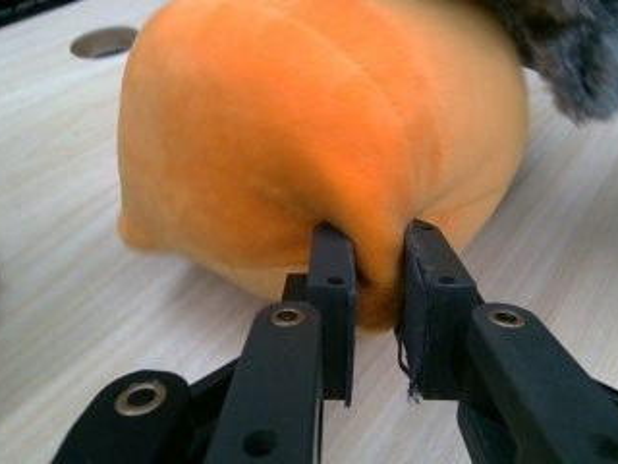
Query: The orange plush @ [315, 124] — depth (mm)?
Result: 75 millimetres.
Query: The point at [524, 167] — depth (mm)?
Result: 208 millimetres.
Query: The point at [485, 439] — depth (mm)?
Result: 64 millimetres.
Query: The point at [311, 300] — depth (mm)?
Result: 74 millimetres.
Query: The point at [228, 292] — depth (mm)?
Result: 170 millimetres.
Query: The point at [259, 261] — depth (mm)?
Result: 106 millimetres.
